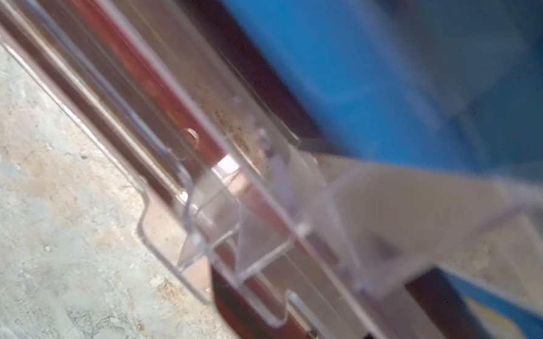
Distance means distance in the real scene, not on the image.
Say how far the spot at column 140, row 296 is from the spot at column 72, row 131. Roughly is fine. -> ~2 in
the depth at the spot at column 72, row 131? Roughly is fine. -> 5 in.
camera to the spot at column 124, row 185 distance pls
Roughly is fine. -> About 5 in from the camera.
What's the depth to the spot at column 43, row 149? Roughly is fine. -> It's about 5 in away.
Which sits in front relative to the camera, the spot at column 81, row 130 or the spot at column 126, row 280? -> Pretty sure it's the spot at column 81, row 130.
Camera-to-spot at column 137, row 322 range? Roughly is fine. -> It's roughly 6 in from the lens.
